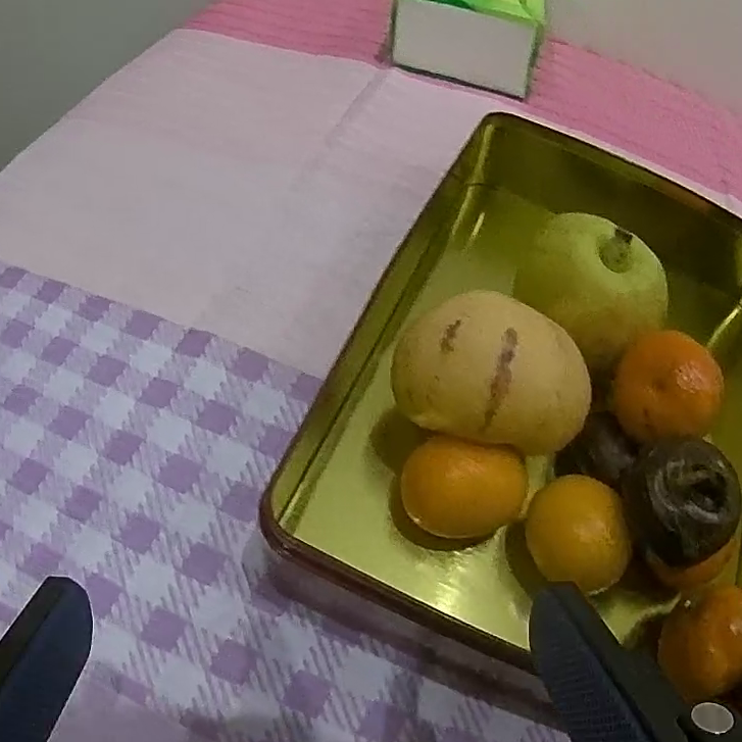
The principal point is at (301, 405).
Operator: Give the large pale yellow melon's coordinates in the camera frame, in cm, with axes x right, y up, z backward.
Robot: (5.0, 1.3, -17.5)
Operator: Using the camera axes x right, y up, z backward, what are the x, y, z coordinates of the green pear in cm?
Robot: (9.9, 4.8, -20.1)
